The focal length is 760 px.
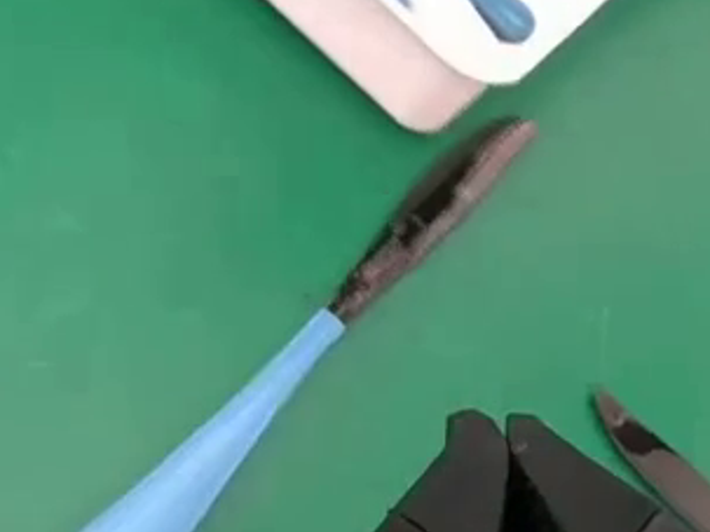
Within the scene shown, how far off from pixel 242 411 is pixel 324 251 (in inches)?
2.35

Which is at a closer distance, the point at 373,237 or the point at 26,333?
the point at 26,333

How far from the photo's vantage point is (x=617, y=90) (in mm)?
335

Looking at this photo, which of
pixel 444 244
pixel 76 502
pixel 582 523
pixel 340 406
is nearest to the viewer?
pixel 582 523

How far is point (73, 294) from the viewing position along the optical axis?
20.8 centimetres

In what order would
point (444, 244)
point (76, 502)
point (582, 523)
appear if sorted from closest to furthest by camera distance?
point (582, 523) < point (76, 502) < point (444, 244)

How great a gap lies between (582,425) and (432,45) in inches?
5.22

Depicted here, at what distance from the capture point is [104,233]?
0.22 m

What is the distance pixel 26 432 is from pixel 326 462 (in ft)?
0.25

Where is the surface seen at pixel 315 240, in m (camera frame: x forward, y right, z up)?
(0.242, -0.012, 0.008)

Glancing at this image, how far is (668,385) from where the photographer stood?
26.8cm

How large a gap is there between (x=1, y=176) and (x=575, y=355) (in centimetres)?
18.5

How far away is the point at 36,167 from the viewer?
221 millimetres

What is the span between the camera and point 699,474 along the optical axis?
0.818 ft

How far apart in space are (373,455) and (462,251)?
8.1 centimetres

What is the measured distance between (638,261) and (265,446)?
0.17 metres

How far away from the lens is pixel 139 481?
19.2cm

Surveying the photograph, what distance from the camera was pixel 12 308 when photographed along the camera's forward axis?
0.20 m

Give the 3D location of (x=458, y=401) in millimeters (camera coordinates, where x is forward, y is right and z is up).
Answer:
(234, 33, -43)

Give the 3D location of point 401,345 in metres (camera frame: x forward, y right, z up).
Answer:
(0.235, 0.015, -0.025)

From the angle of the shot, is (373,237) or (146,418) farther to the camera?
(373,237)

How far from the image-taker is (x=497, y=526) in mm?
71

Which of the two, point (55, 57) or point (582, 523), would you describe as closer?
point (582, 523)
